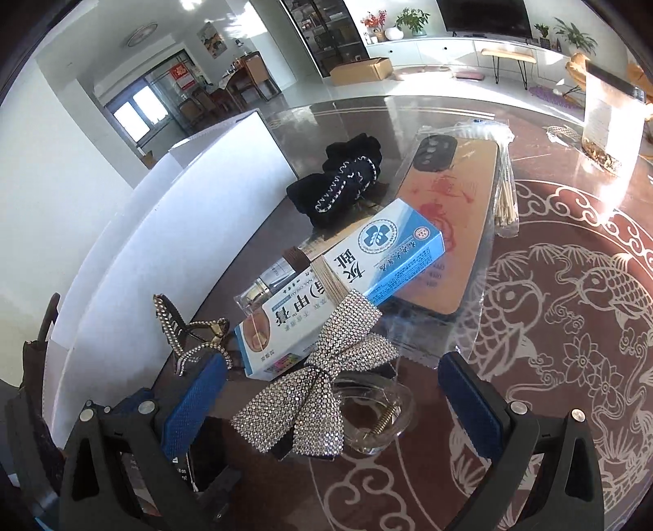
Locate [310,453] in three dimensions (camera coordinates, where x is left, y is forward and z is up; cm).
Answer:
(0.8, 8.2, -6.8)

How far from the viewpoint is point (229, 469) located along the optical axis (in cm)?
12.7

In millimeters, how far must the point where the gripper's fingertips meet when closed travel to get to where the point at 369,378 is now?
30

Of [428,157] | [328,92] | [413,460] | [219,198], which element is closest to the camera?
[413,460]

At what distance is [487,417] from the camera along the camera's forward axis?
0.062 meters

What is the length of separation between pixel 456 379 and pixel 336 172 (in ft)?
0.570

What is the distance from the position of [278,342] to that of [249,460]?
0.298 feet

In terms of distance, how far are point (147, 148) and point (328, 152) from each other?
5158 millimetres

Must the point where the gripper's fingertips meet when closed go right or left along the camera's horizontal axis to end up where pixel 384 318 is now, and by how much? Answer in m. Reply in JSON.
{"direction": "right", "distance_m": 0.032}

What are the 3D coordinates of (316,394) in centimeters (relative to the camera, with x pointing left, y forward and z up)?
(0.6, 9.4, -4.6)

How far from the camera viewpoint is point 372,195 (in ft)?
0.724

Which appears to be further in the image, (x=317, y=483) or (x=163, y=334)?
(x=163, y=334)

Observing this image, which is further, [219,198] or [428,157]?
[219,198]

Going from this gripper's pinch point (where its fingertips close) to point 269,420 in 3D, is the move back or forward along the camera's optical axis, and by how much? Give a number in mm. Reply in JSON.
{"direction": "back", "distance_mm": 40}

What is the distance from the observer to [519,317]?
0.120 m

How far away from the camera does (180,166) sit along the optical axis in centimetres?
39.7

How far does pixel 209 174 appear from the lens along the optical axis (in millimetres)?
194

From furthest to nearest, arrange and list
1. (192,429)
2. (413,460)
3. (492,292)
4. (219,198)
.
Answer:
(219,198)
(492,292)
(413,460)
(192,429)

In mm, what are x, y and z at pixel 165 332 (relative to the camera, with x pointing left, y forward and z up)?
(108, 135, -33)

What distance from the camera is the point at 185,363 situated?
0.524ft

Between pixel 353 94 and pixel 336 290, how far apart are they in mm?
2525

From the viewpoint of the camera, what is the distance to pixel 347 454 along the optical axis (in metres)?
0.119

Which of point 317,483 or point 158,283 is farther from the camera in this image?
point 158,283

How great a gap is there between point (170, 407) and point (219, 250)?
0.626ft

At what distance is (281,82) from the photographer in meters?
3.197

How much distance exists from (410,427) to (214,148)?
259 mm

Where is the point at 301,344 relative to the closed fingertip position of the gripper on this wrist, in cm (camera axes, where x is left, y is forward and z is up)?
(1.8, 1.3, 0.0)
